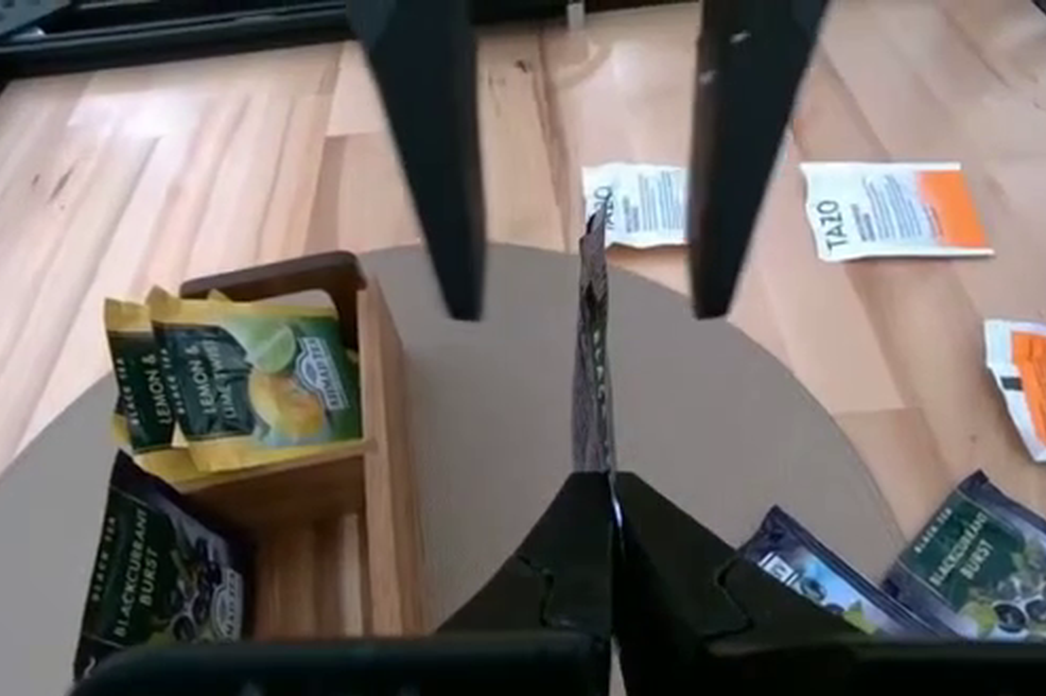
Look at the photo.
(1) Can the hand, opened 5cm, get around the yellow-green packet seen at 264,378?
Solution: no
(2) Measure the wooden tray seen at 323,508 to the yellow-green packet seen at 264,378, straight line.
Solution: 5.4cm
